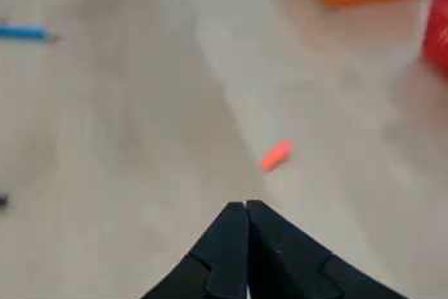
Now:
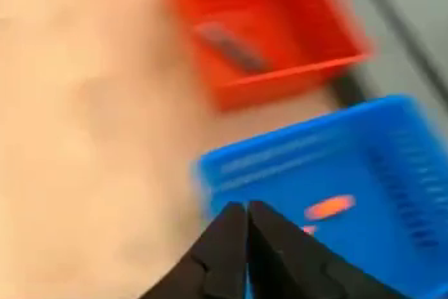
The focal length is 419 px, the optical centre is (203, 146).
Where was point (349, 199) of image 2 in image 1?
out of view
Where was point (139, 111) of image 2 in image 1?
[444, 148]
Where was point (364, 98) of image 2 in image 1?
out of view
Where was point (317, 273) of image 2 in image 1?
on the gripper
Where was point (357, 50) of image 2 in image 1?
out of view
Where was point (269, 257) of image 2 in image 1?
on the gripper
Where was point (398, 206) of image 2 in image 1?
out of view
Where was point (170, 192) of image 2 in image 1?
out of view
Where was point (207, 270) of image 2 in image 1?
on the gripper
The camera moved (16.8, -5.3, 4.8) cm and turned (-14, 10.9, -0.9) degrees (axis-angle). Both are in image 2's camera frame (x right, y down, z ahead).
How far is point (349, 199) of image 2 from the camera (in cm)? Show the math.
Same point in image 1: out of view, so can't triangulate
Depth by eye ≈ 28.8 cm
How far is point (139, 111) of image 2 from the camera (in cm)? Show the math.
Same point in image 1: (444, 148)
Lens distortion: small
Corrected for the turn = (444, 148) rotated by (14, -10.9, 0.9) degrees = (353, 51)
Parallax in x = 353 - 139 = 214 px
Pixels from centre = 353 - 203 = 150 px
Depth = (focal length * move right - pixels from centre * move ahead) / parallax = (419 * 16.8 - 150 * 4.8) / 214 = (7039.2 - 720) / 214 = 6319.2 / 214 = 29.5 cm
